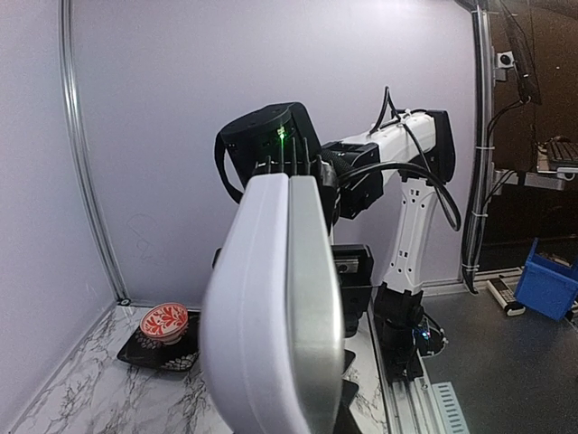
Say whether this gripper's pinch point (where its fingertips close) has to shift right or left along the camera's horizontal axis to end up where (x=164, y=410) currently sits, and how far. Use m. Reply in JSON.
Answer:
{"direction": "left", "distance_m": 0.236}

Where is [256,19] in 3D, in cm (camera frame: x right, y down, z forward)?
(-8.2, -44.2, 55.9)

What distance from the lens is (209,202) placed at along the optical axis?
720 millimetres

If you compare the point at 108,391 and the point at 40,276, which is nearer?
the point at 108,391

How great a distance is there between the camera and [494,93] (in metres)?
0.544

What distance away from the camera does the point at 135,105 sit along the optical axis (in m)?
0.642

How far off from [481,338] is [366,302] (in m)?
0.513

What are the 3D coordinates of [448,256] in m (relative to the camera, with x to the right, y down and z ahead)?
(0.399, 0.086, 0.722)

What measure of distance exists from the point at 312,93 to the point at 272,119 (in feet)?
1.498

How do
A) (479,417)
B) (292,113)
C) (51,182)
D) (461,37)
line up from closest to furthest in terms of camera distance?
(292,113) < (479,417) < (461,37) < (51,182)

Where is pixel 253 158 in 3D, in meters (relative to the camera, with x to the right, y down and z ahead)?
(-0.030, -0.046, 0.215)

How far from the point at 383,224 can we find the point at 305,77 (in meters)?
0.388

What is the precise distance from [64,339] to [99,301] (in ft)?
0.581

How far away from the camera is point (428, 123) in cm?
39.8

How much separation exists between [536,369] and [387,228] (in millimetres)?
478

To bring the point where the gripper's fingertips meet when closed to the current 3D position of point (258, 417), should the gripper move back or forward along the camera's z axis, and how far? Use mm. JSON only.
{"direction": "back", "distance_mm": 35}

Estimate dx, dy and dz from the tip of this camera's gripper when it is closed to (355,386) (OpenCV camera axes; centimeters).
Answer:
(10.4, 23.0, 37.9)

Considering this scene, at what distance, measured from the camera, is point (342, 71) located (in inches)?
23.30

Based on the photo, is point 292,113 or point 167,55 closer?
point 292,113

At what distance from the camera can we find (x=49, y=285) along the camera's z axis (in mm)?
561

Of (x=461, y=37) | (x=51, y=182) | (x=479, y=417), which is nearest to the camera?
(x=479, y=417)

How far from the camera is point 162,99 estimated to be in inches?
25.02

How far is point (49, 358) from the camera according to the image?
513 mm

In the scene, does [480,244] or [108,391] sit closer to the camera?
[108,391]

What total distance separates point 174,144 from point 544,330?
969 millimetres

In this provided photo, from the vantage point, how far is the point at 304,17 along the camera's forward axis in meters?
0.552

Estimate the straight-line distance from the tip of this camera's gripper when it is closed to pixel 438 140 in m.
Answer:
0.428
